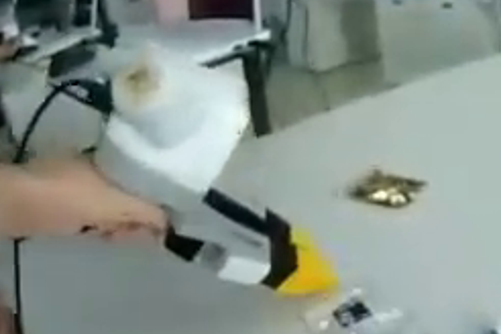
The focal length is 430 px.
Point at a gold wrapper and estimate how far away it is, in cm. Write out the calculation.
Position in the image: (379, 188)
Edges: (356, 182), (416, 197)
Apparent span = sqrt((416 - 356)**2 + (197 - 182)**2) = 62 px
True span ~ 6.4 cm
Distance = focal length * true span / apparent span = 430 * 6.4 / 62 = 44.4 cm
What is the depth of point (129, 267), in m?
0.368
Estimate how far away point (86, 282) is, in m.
0.354
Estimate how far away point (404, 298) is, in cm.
29.2
